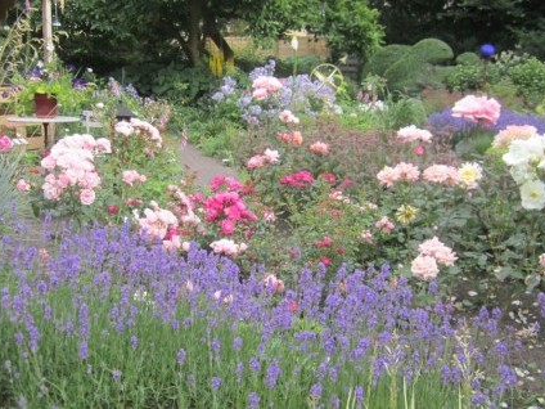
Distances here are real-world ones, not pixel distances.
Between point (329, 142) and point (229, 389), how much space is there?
4093 millimetres

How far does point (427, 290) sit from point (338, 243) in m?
0.59

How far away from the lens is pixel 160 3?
1271 centimetres

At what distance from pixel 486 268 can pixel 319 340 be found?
1625 mm

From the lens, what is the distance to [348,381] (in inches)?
102

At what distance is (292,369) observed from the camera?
2.63 metres

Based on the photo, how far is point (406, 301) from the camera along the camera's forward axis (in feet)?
9.84

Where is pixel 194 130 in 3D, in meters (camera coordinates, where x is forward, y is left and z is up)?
(11.53, 1.13, 1.08)

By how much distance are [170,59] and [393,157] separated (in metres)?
9.10

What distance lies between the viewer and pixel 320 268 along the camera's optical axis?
3.50m

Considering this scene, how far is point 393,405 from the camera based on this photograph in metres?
2.37

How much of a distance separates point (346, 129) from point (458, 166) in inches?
80.4

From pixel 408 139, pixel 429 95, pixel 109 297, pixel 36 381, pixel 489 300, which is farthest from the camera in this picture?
pixel 429 95

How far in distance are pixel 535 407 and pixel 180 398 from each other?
55.9 inches

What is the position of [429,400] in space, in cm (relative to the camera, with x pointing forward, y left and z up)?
(255, -51, -63)

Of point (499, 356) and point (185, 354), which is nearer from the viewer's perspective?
point (185, 354)

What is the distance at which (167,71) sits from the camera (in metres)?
13.4

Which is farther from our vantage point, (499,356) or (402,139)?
(402,139)

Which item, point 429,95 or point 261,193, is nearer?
point 261,193

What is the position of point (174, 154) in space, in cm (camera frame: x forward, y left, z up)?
(631, 78, 39)

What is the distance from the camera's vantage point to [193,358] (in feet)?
8.61

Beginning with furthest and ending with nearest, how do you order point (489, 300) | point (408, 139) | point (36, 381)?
point (408, 139) → point (489, 300) → point (36, 381)

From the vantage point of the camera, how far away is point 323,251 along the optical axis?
14.7 feet
